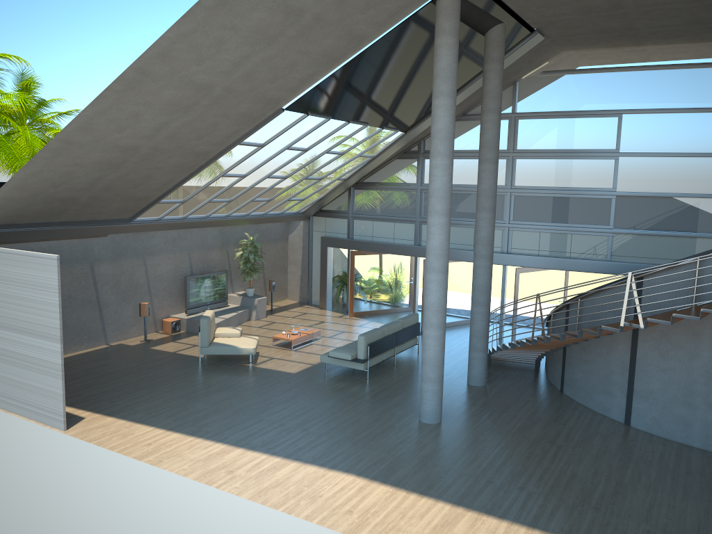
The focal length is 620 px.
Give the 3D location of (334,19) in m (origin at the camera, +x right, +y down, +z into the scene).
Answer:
(-0.32, -3.58, 8.90)

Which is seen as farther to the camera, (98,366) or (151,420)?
(98,366)

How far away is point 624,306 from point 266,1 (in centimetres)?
648

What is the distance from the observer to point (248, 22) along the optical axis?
8116mm

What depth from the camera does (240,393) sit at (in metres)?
11.5

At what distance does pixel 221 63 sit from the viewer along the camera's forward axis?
8.82m

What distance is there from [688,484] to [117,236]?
12.5 m

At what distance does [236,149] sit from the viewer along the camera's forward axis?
39.3 feet

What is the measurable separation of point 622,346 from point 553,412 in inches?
66.0

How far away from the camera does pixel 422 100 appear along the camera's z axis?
44.7 feet

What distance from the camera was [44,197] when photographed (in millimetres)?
10687

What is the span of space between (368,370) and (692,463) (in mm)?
6217

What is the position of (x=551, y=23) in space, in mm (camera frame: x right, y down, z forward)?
(3821, -4744, 12038)

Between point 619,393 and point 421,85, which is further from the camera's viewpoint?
point 421,85

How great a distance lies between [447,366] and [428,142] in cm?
632

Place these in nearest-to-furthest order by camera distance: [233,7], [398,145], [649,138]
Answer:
[233,7] → [649,138] → [398,145]

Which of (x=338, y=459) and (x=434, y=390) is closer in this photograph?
(x=338, y=459)

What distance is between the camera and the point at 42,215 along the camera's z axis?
447 inches

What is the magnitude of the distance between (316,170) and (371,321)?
487 centimetres

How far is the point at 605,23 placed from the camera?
11940 millimetres

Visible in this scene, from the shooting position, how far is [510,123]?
15.4 m

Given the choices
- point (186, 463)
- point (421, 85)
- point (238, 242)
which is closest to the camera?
point (186, 463)

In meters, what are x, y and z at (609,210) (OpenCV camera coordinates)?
(5.97, -1.33, 14.52)
